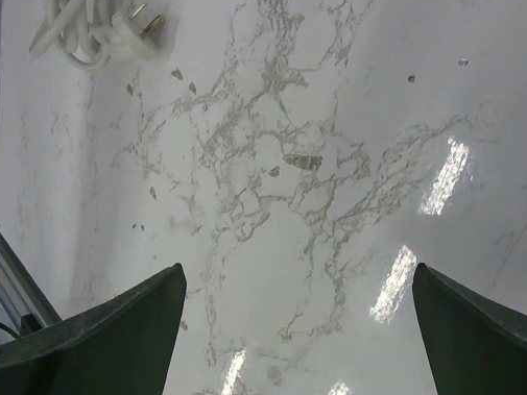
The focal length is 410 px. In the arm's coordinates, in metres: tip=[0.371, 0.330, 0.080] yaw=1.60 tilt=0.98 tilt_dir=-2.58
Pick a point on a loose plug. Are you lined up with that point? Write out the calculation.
Loose plug: pixel (85, 21)
Going straight down, the gripper lands at: (379, 255)
Offset right in the image ≈ -0.274 m
Offset up in the image ≈ 0.180 m
Image right, in the arm's axes = (cos(yaw), sin(yaw)) = (cos(1.60), sin(1.60)) = (-0.029, 1.000)
Image up, in the arm's axes = (-sin(yaw), cos(yaw)) = (-1.000, -0.029)
Move = offset right · image right + offset up · image up = -0.274 · (-0.029, 1.000) + 0.180 · (-1.000, -0.029) = (-0.172, -0.279) m
Goal = tip + move = (0.371, 0.330) + (-0.172, -0.279) = (0.199, 0.051) m
Length of the move = √((-0.172)² + (-0.279)²) = 0.328 m
Lined up (within 0.02 m)? 0.328 ≥ 0.02, so no
